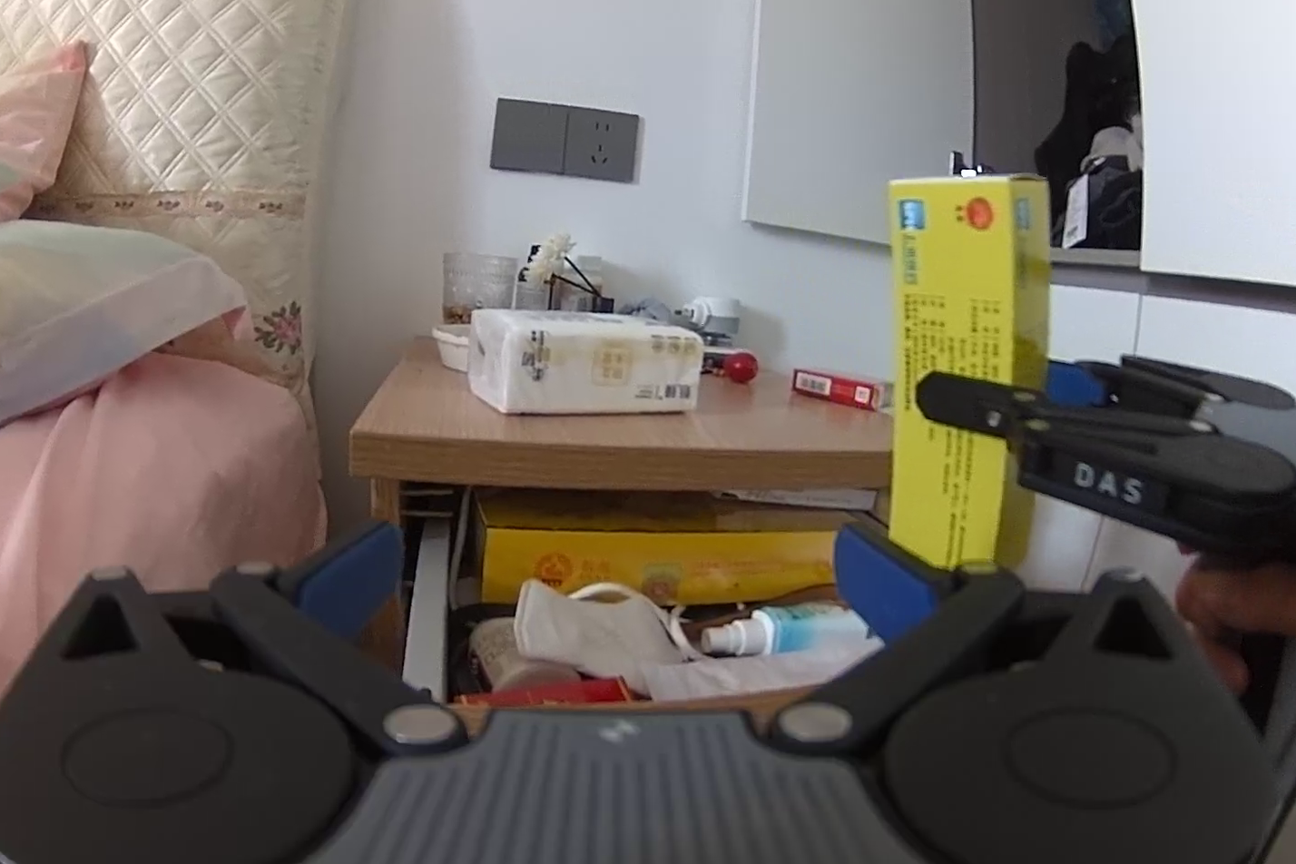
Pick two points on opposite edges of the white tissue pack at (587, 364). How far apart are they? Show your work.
True size ≈ 15.3 cm
Opposite edges: (468, 360), (700, 368)
Size in pixels = √((700 − 468)² + (368 − 360)²) = 232 px
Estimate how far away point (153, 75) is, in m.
0.517
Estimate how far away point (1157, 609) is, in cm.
6.8
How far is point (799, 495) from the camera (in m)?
0.461
